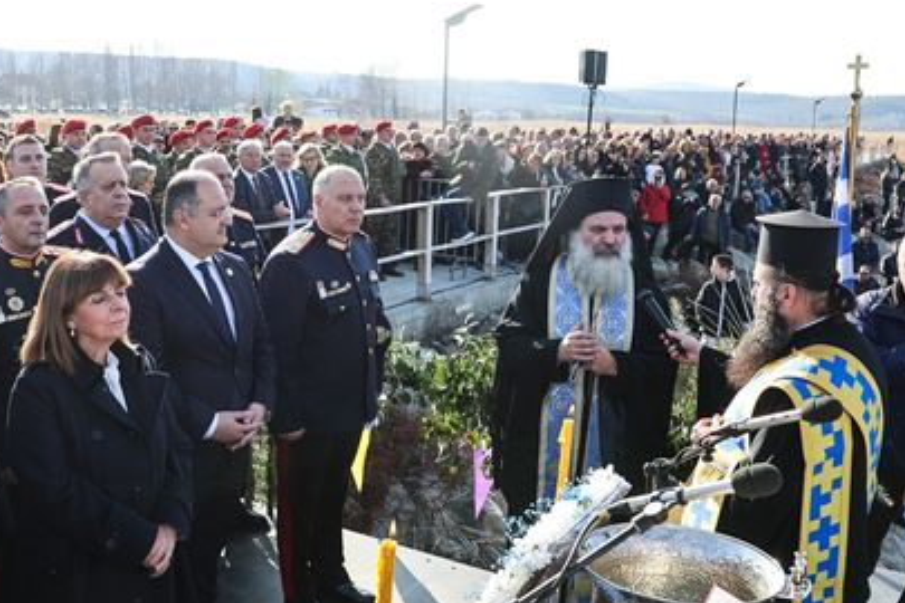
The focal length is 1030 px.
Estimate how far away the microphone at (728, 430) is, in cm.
246.7
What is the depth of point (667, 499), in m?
2.182
